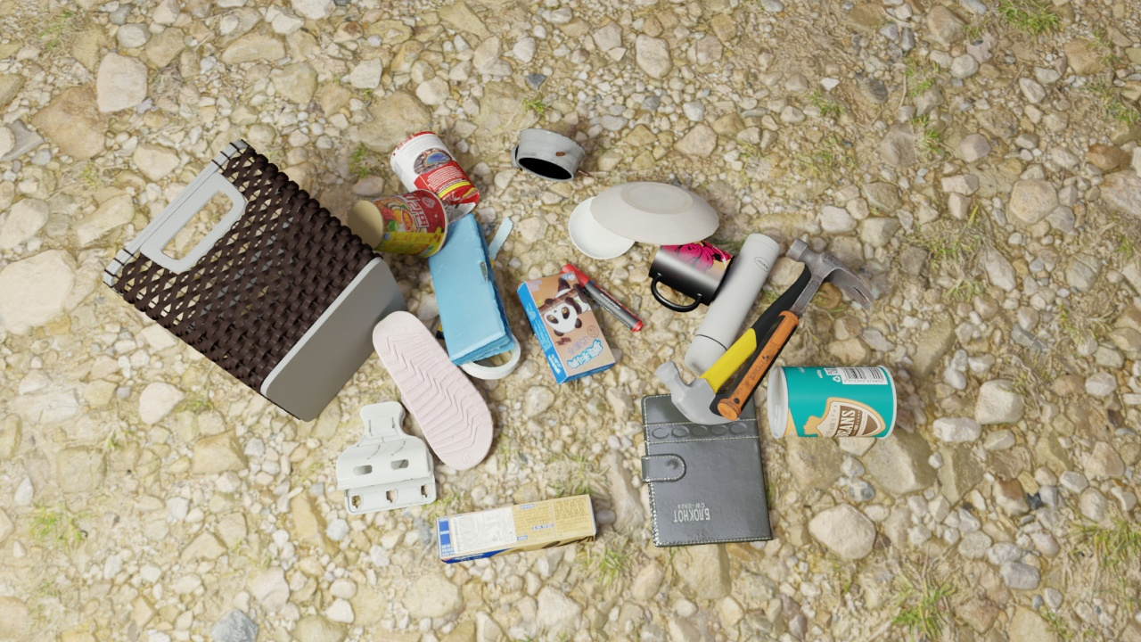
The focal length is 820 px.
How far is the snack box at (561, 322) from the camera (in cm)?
116.0
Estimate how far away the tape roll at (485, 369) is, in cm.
115.9
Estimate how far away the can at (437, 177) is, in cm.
123.1
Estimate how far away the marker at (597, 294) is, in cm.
120.3
